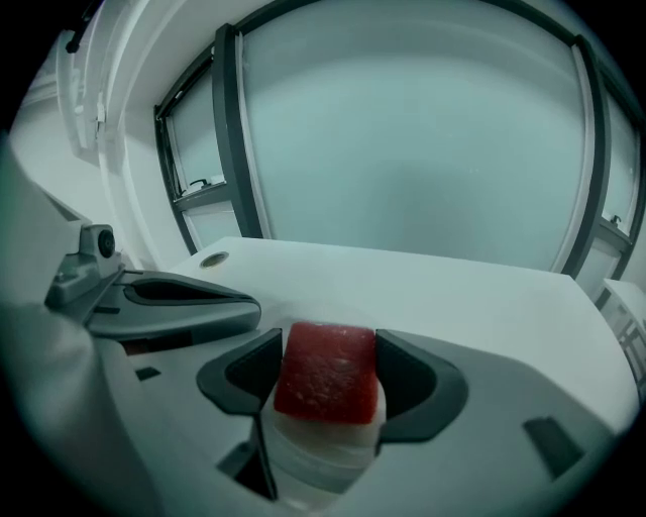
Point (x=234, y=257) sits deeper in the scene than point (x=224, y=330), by 22.6 centimeters.
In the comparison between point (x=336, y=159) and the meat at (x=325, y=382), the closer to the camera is the meat at (x=325, y=382).
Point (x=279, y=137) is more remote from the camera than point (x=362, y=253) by 25.7 centimeters.
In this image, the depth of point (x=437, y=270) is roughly 21.9 centimeters.
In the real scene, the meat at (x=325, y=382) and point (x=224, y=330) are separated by 6.8 centimeters, point to point.
